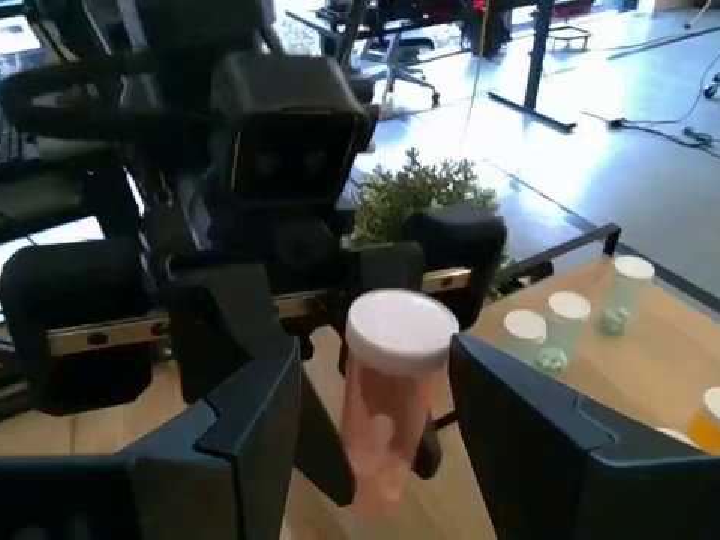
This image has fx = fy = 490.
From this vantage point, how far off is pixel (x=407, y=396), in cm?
About 12.3 cm
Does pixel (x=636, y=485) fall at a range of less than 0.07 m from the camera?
Yes
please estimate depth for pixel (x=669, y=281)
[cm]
About 190.4 cm
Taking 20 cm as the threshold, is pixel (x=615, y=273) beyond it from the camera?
Yes
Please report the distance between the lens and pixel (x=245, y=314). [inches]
About 6.0 in
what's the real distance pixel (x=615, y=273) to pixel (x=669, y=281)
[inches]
About 72.0 in
